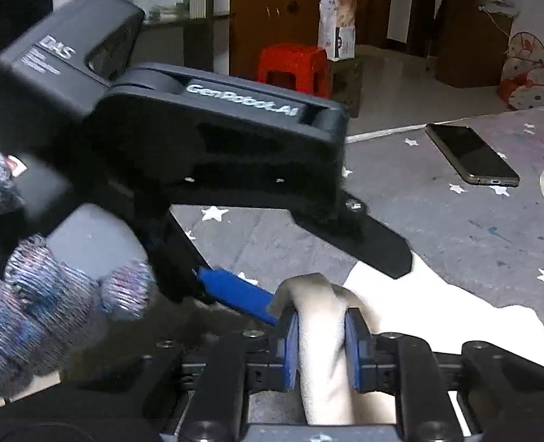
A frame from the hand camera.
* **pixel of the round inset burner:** No round inset burner in this image
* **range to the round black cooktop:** Not visible
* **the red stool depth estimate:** 1898 mm
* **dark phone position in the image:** column 472, row 162
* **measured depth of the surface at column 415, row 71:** 3792 mm
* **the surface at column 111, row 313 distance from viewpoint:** 132 mm
